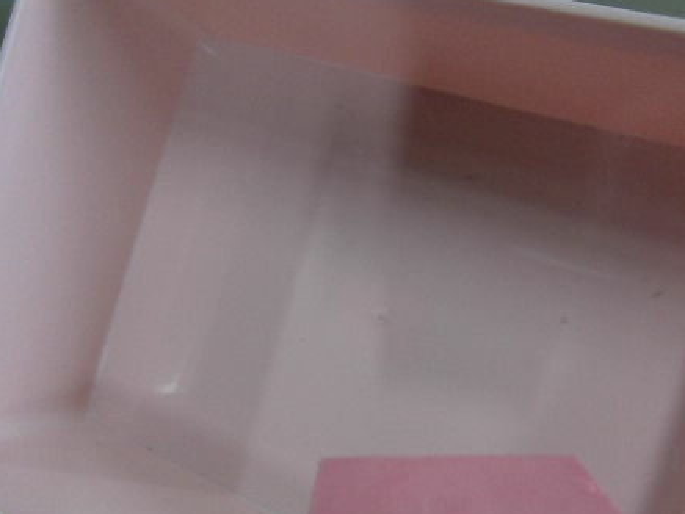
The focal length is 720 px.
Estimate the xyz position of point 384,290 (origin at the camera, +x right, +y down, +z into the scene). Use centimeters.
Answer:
(2.0, 1.6, 33.4)

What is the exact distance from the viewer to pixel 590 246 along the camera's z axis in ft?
0.982

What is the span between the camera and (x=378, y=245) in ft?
1.110

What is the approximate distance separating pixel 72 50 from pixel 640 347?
26.8 cm

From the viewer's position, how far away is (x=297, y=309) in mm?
351

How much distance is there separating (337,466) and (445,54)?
0.212 meters

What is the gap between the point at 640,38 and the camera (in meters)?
0.225

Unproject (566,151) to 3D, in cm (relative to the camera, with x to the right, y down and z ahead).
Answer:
(9.7, -4.6, 30.9)

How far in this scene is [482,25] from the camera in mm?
257

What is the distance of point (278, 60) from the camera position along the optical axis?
373 millimetres

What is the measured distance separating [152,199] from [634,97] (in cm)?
24.0

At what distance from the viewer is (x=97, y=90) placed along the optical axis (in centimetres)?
33.8

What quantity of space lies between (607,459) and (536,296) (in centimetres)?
7.3

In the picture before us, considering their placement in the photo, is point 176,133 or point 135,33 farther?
point 176,133

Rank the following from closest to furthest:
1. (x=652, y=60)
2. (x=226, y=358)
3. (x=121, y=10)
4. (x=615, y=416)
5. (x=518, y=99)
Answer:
1. (x=652, y=60)
2. (x=615, y=416)
3. (x=518, y=99)
4. (x=121, y=10)
5. (x=226, y=358)

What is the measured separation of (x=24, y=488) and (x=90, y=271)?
10.2cm

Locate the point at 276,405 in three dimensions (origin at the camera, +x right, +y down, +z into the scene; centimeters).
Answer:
(-3.2, 7.1, 34.9)

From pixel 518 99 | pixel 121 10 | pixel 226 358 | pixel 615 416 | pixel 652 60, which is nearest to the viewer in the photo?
pixel 652 60

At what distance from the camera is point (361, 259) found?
0.341 metres

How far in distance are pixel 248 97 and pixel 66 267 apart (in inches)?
4.77

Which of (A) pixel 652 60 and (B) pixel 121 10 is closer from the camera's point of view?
(A) pixel 652 60

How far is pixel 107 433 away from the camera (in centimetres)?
38.8

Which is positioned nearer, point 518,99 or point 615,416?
point 615,416
